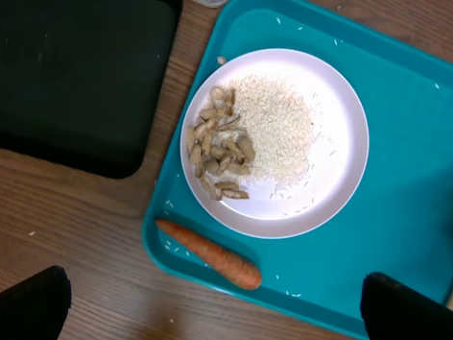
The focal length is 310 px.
The white round plate seen at column 333, row 177 is the target. Which way does the black tray seen at column 35, row 78 have to move in the image to reach it, right or left? Answer: right
In the wrist camera image, does the carrot seen at column 211, row 255 need to be moved right or left to be at the white round plate seen at column 333, row 177? Answer: right
In which vertical direction, as seen in the image, should the gripper move to get closer to the black tray seen at column 35, row 78? Answer: up
relative to the white round plate seen at column 333, row 177, is the carrot seen at column 211, row 255 down or up in the photo Answer: down
Would going 40 cm forward take the gripper's fingertips beyond the white round plate seen at column 333, row 177? Return a boolean. Answer: True
